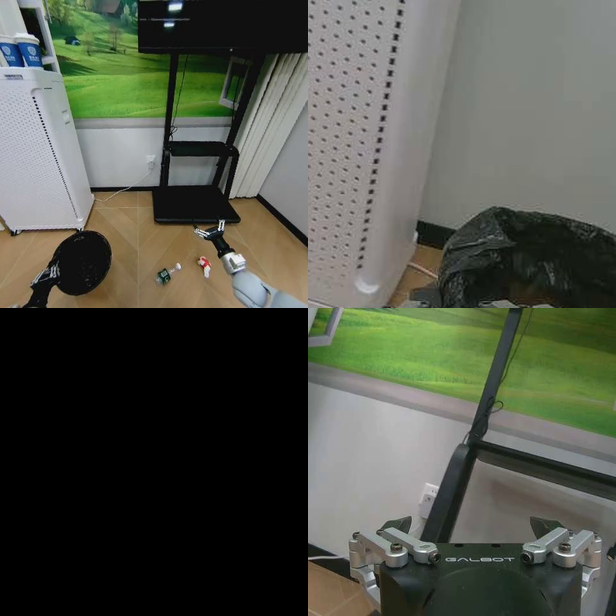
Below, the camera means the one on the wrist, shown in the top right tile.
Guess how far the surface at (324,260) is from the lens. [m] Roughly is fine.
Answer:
0.60m.
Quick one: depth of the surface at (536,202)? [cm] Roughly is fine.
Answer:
105cm.
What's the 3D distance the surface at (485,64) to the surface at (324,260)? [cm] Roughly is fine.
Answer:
57cm.
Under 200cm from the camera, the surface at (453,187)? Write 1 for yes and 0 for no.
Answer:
1
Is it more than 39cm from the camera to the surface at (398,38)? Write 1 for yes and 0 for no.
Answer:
1
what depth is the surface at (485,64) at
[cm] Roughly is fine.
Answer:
100cm.
